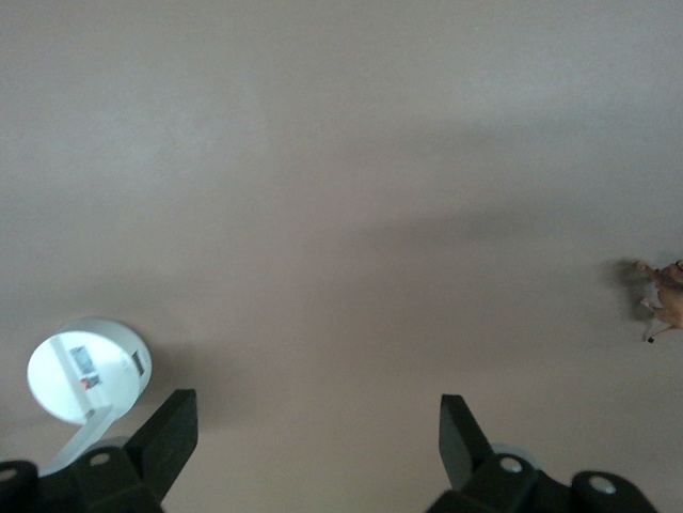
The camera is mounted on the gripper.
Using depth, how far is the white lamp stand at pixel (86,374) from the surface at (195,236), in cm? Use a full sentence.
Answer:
Between the white lamp stand at pixel (86,374) and the surface at (195,236), the distance is 19.6 cm.
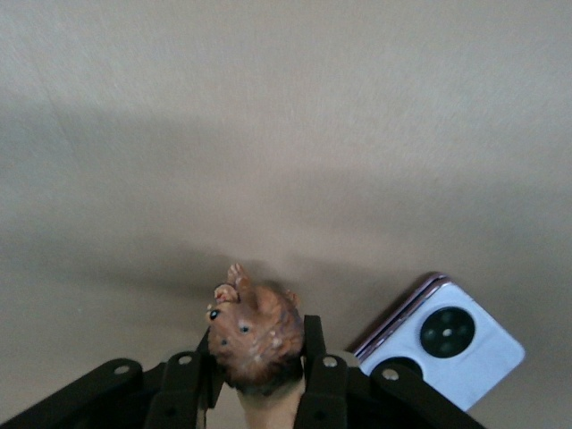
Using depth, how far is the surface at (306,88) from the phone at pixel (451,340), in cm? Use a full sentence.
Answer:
Between the surface at (306,88) and the phone at pixel (451,340), the distance is 15.6 cm.
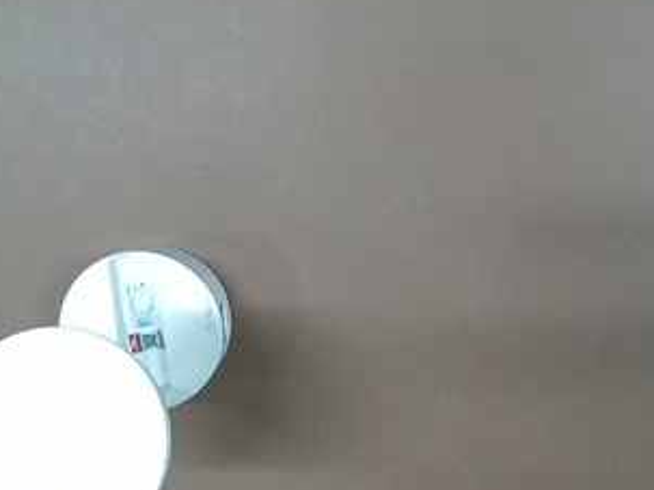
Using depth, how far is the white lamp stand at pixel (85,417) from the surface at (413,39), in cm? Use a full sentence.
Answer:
Between the white lamp stand at pixel (85,417) and the surface at (413,39), the distance is 34.3 cm.
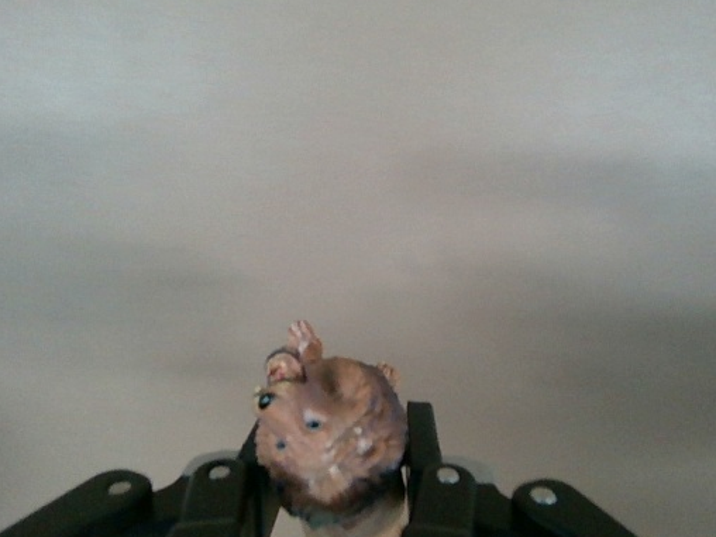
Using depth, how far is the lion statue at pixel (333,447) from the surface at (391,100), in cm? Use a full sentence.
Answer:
Between the lion statue at pixel (333,447) and the surface at (391,100), the distance is 25.0 cm.
